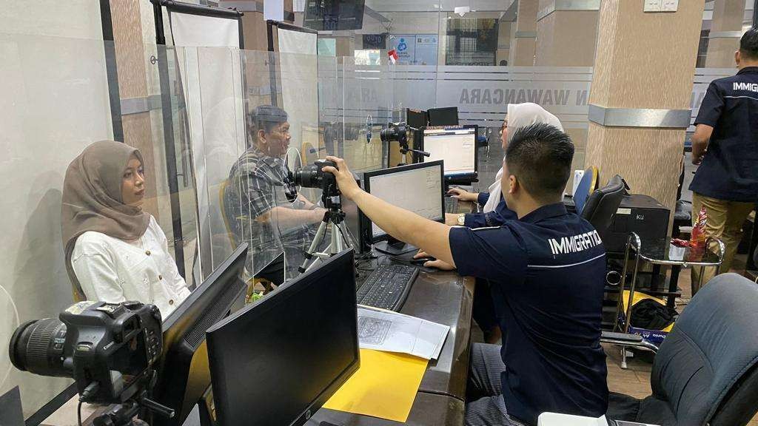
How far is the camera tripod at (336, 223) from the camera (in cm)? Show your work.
Endpoints: (332, 195), (305, 272)
Real span ≈ 32.5 cm
Span in the image = √((332 − 305)² + (272 − 195)²) = 82 px
Focal length ≈ 510 px
Distance from the camera = focal length × real span / span in the image = 510 × 32.5 / 82 = 202.1 cm
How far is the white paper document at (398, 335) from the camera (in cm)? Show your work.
Endpoints: (357, 324), (445, 341)
Real span ≈ 26.7 cm
Span in the image = √((445 − 357)² + (341 − 324)²) = 90 px
Distance from the camera = focal length × real span / span in the image = 510 × 26.7 / 90 = 151.3 cm
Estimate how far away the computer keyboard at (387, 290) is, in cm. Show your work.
Endpoints: (357, 283), (414, 283)
Real span ≈ 20.7 cm
Span in the image = 414 − 357 = 57 px
Distance from the camera = focal length × real span / span in the image = 510 × 20.7 / 57 = 185.2 cm
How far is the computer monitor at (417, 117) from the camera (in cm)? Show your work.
Endpoints: (405, 118), (428, 118)
Real span ≈ 20.3 cm
Span in the image = 428 − 405 = 23 px
Distance from the camera = focal length × real span / span in the image = 510 × 20.3 / 23 = 450.1 cm
